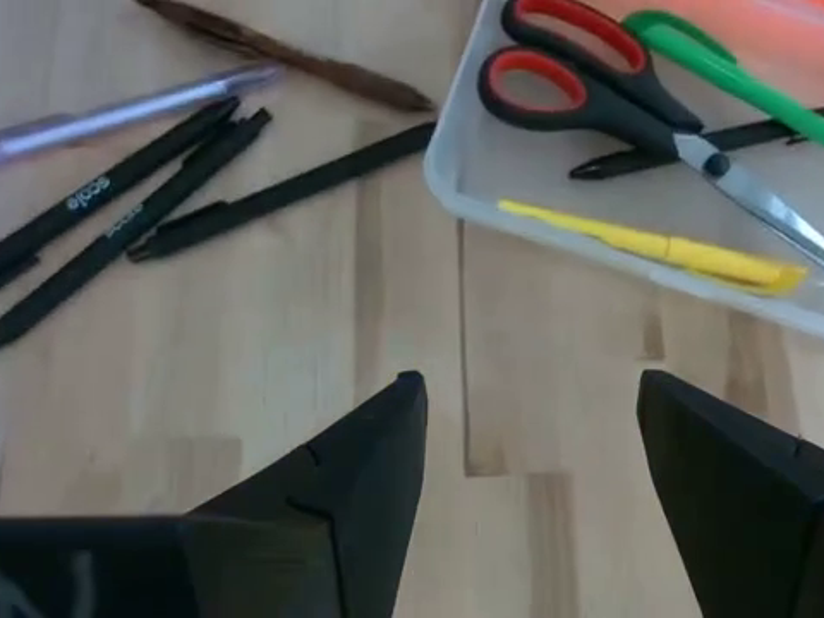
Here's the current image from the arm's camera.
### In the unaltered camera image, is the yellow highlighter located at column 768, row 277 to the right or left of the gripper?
Right.

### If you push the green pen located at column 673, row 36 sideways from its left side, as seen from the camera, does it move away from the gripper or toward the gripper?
Away from the gripper.

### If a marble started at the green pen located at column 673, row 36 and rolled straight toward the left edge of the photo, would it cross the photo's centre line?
Yes.

